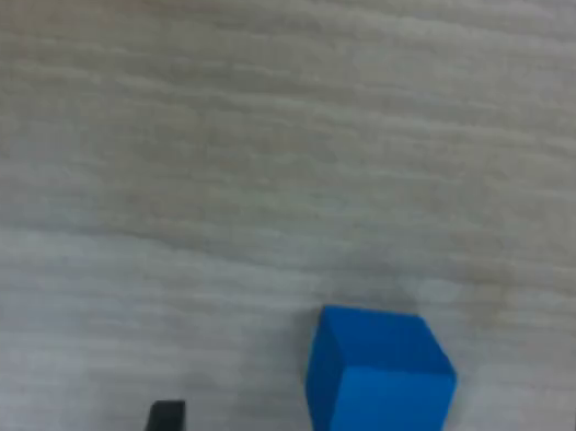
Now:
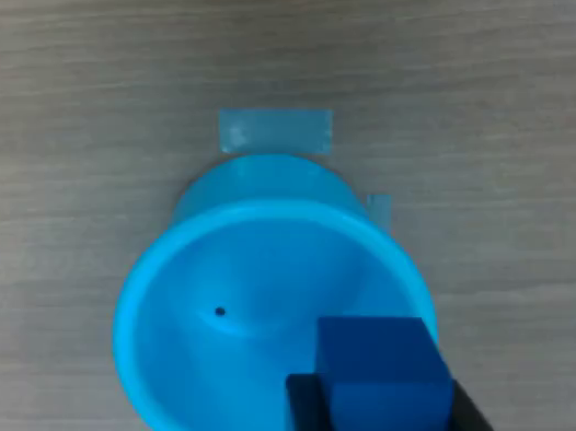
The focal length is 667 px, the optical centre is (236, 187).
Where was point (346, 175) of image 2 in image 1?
out of view
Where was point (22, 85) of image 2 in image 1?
out of view
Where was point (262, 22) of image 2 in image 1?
out of view
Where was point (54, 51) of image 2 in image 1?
out of view
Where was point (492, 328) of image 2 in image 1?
out of view
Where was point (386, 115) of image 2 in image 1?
out of view
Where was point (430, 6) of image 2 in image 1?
out of view
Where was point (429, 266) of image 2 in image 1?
out of view
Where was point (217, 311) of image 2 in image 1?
out of view
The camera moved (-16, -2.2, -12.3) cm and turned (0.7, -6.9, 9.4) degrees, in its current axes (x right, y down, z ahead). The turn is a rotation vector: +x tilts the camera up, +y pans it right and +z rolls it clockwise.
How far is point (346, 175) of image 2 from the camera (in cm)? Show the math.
Same point in image 1: out of view, so can't triangulate
Depth by eye: about 26.6 cm
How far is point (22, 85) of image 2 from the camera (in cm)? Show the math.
Same point in image 1: out of view, so can't triangulate
Depth by eye: about 25.6 cm
